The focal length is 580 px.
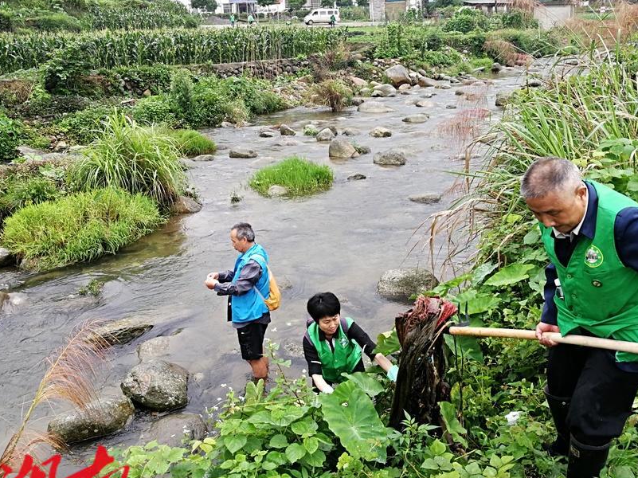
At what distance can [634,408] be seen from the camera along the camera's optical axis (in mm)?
2965

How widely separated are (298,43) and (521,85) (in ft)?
66.4

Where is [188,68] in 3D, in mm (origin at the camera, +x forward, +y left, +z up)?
(21100, 4645, 6070)

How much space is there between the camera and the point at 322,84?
21.2 metres

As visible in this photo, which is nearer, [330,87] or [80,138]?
[80,138]

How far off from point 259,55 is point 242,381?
70.2 ft

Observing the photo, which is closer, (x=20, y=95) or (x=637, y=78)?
(x=637, y=78)

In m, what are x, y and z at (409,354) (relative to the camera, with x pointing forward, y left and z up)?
(2.83, -0.45, -0.56)

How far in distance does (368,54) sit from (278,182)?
1920cm

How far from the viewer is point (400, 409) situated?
2972 millimetres

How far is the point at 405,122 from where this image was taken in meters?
17.5

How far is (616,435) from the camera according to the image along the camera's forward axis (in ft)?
8.18

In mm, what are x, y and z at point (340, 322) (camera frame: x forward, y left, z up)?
(4003, -150, -573)

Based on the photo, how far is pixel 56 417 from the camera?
4.79m

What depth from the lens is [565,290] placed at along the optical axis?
2.59 meters

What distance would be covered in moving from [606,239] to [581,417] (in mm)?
794

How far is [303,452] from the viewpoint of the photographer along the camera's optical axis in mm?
2602

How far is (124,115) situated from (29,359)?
554 centimetres

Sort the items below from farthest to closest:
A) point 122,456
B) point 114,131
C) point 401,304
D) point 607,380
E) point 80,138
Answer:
point 80,138, point 114,131, point 401,304, point 122,456, point 607,380

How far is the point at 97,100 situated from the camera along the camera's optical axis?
17.9 metres

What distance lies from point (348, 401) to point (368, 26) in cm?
4258

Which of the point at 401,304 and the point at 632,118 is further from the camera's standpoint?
the point at 401,304

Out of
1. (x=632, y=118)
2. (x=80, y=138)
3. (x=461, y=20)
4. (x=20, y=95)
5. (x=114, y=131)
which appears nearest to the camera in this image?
(x=632, y=118)
